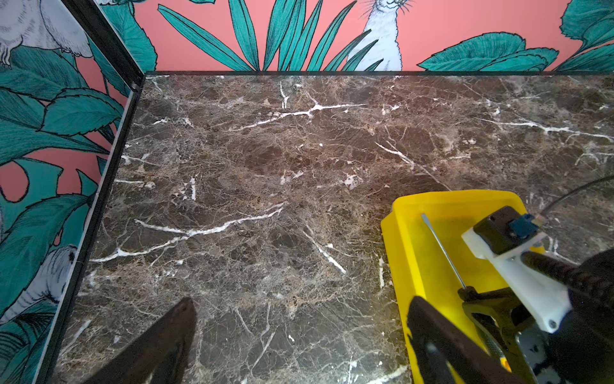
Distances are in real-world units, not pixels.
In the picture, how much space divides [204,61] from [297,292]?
0.465 meters

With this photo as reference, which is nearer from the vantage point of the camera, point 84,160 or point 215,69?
point 84,160

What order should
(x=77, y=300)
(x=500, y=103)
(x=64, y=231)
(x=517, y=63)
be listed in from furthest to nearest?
(x=517, y=63), (x=500, y=103), (x=64, y=231), (x=77, y=300)

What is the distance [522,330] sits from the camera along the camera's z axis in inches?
7.22

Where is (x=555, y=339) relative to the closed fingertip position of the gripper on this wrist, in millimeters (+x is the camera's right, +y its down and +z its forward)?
(206, 65, 80)

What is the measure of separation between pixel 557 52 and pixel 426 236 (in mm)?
554

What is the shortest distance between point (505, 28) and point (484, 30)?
4.1 centimetres

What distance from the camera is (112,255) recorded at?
11.96 inches

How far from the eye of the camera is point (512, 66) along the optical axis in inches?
20.19

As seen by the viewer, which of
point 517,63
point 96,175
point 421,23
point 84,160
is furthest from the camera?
point 517,63

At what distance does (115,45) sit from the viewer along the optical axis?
15.92 inches

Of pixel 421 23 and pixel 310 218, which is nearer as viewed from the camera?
pixel 310 218

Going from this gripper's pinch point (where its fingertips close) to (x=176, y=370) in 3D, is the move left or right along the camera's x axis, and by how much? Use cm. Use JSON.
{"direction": "left", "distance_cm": 4.6}

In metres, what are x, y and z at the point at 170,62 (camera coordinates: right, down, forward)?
(-0.279, -0.245, 0.458)

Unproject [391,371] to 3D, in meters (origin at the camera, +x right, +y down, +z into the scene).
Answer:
(0.112, 0.217, 0.269)

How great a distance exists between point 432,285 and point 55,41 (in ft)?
2.122

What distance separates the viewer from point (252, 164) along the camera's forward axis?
374 millimetres

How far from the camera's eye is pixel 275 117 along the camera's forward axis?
41.9cm

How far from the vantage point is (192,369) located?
259 millimetres

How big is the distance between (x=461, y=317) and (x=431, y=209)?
14.0 cm

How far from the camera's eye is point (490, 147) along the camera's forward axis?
0.422 m

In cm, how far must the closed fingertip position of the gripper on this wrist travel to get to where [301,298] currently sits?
22.2

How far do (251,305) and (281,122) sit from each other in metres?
0.294

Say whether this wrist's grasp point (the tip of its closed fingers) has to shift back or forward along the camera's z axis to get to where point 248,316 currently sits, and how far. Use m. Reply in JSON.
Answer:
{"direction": "forward", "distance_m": 0.190}

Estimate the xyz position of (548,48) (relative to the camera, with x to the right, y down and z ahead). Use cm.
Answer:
(55.4, -28.7, 48.3)

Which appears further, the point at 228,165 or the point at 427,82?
the point at 427,82

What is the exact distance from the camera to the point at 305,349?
10.73 inches
